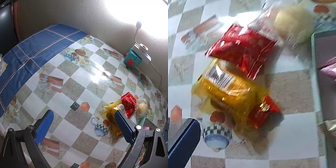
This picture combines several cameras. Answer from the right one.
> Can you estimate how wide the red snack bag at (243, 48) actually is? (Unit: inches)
3.0 in
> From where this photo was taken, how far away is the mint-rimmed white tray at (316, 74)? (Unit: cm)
20.6 cm
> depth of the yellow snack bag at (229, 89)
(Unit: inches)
8.6 in
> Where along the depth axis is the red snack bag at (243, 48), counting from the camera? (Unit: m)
0.238 m
